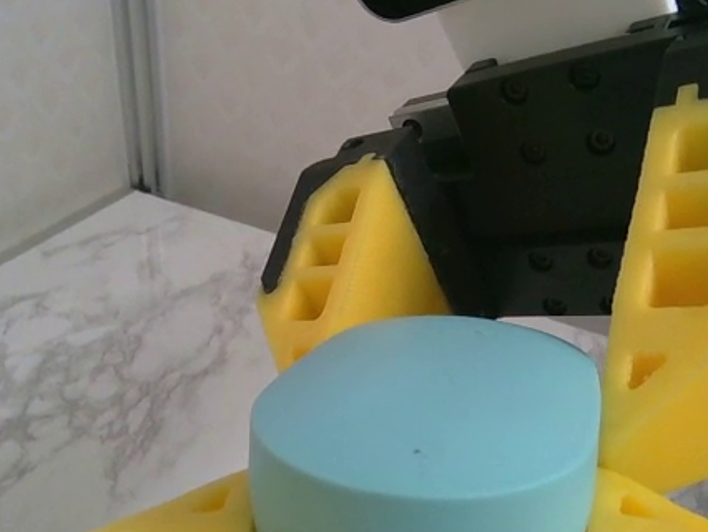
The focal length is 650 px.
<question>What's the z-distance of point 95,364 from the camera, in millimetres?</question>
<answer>About 573 mm.</answer>
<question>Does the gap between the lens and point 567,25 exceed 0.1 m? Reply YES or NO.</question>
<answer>YES.</answer>
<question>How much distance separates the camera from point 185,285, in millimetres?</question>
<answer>I'd say 688 mm.</answer>
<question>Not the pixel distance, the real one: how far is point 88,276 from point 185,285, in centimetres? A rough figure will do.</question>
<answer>It's about 9 cm.</answer>
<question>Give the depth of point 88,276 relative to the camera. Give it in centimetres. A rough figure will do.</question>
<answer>Approximately 68 cm.</answer>
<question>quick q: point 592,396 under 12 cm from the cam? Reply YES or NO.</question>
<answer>YES.</answer>
